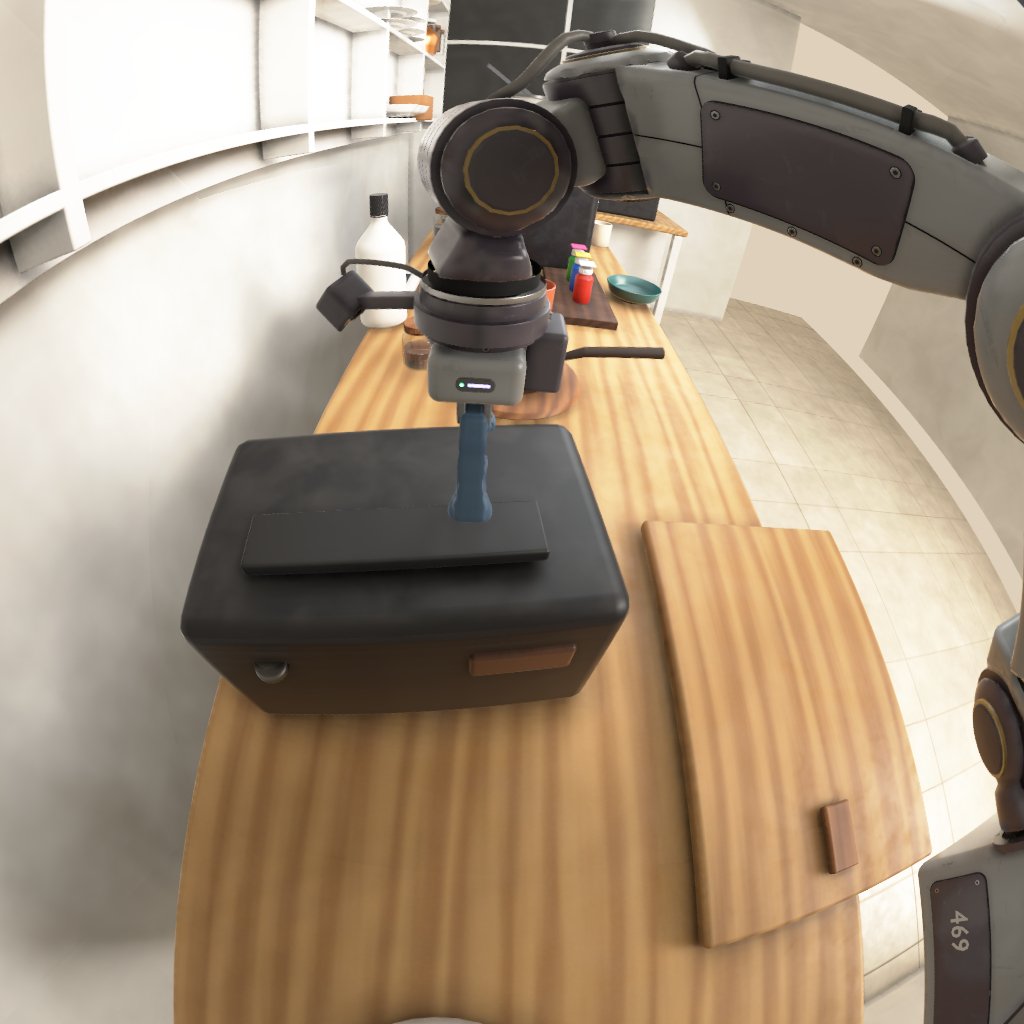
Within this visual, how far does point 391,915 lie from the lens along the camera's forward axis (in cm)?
28.7

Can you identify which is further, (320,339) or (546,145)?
(320,339)

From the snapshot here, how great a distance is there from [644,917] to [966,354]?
14.596ft

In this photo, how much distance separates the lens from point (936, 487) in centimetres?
234.4

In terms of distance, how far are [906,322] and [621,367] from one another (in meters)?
4.30

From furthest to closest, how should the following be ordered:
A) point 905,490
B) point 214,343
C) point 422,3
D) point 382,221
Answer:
point 905,490 → point 422,3 → point 214,343 → point 382,221

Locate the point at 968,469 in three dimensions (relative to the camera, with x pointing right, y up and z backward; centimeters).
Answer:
(366.1, 34.1, -240.9)

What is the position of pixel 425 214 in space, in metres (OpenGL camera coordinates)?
(-0.646, 2.221, -2.923)

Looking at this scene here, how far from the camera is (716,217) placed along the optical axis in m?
2.85

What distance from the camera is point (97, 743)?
541mm

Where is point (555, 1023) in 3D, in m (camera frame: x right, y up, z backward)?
(0.038, -0.445, -0.222)

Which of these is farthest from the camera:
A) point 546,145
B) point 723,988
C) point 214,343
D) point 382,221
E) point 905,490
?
point 905,490

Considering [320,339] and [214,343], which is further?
[320,339]

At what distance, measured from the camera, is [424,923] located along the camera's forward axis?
0.29 metres

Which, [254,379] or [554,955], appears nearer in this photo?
[554,955]

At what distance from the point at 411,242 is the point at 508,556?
356.6cm

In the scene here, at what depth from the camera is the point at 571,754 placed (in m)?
0.41

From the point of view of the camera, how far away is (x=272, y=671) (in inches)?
11.52

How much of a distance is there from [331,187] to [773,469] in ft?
8.23

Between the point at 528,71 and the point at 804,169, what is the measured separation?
0.384ft

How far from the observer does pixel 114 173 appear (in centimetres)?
27.1

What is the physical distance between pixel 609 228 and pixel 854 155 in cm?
176.7

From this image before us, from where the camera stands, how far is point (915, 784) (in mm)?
343
